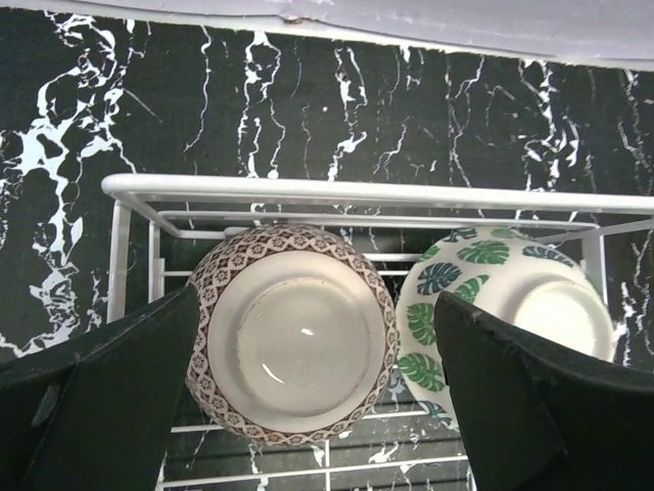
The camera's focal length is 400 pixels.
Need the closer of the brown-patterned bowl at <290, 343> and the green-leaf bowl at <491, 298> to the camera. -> the brown-patterned bowl
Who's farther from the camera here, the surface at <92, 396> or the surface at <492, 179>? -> the surface at <492, 179>
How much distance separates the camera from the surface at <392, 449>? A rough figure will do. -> 10 inches
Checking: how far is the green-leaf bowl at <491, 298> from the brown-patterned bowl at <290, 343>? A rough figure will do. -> 4 inches
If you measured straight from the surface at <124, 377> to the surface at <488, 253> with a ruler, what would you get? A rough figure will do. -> 7 inches
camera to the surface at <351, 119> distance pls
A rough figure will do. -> 11 inches
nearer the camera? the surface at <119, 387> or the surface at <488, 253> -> the surface at <119, 387>
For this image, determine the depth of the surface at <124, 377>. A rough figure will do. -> 4 inches
